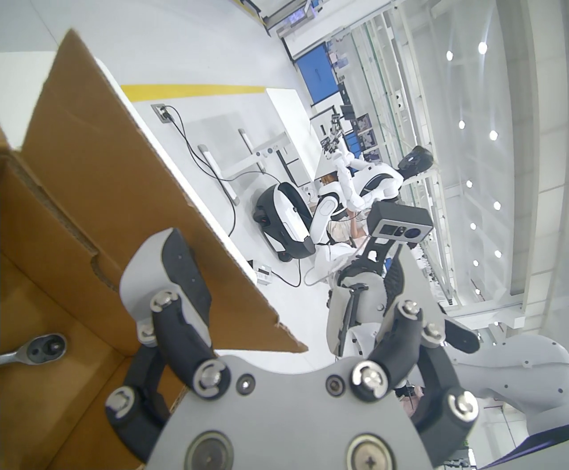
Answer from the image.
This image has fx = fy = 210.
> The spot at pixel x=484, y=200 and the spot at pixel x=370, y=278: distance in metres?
About 7.71 metres
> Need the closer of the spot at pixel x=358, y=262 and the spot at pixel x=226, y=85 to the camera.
The spot at pixel x=358, y=262
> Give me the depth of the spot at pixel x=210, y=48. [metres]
About 2.10 metres
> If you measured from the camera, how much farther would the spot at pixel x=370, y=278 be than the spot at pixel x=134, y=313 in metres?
About 0.16 metres
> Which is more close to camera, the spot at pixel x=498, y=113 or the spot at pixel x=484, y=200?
The spot at pixel x=498, y=113
